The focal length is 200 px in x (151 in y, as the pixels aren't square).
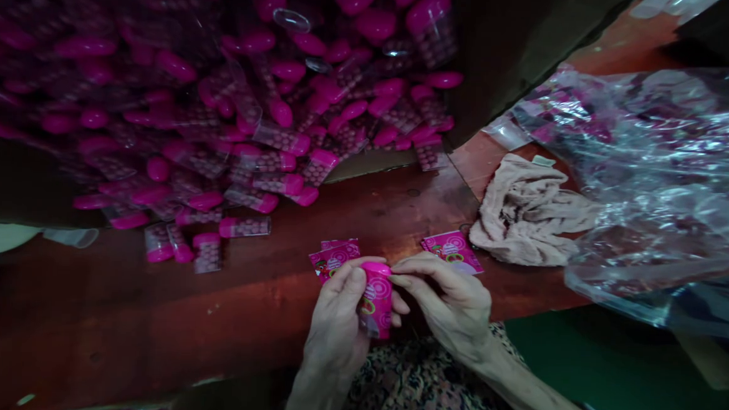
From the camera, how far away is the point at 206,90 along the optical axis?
19.5 centimetres

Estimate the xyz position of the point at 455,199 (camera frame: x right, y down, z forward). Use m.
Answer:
(0.126, -0.010, 0.297)

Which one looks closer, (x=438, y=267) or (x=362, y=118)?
(x=438, y=267)

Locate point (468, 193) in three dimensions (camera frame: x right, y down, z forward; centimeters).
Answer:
(14.4, -2.2, 29.9)

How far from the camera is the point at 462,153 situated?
317 mm

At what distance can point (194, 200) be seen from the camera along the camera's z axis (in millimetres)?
233

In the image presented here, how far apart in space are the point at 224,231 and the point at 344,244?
0.170 metres

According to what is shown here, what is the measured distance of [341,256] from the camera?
0.263m

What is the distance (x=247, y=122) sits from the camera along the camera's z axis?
0.212 m

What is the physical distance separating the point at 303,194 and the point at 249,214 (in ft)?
0.318

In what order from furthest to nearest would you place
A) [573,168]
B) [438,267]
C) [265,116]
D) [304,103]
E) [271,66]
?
1. [573,168]
2. [304,103]
3. [265,116]
4. [271,66]
5. [438,267]

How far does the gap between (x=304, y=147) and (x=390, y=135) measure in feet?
0.385

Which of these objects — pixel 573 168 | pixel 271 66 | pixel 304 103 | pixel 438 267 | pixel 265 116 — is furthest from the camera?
pixel 573 168

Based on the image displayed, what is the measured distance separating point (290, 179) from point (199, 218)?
0.530ft

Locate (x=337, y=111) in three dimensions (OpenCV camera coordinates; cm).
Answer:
(-3.9, -17.7, 27.2)

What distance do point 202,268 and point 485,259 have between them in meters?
0.373

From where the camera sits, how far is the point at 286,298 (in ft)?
0.813

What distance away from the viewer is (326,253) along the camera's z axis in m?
0.263

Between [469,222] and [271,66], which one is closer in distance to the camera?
[271,66]

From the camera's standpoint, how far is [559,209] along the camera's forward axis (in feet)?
0.818

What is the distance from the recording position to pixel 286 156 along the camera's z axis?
0.827ft

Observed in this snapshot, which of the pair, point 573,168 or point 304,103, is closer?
point 304,103

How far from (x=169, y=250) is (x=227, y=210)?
0.339 ft
